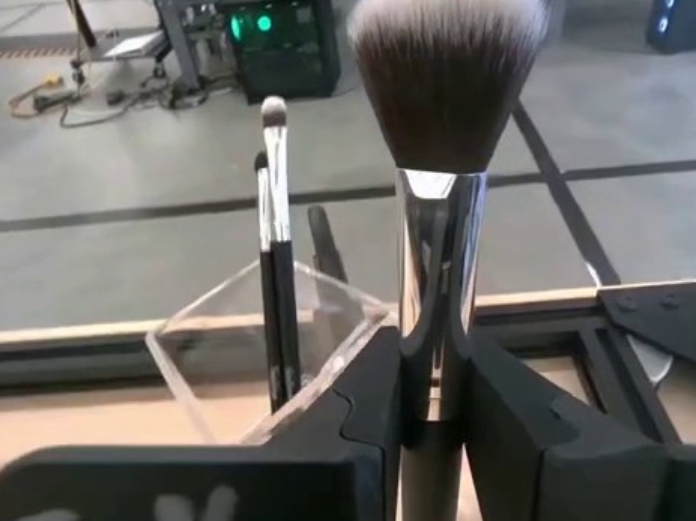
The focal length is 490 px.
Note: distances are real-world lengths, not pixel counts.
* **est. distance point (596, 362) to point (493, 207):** 1.55 m
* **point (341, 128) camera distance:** 2.27 m
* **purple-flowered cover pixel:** purple-flowered cover not visible
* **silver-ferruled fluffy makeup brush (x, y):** (442, 138)
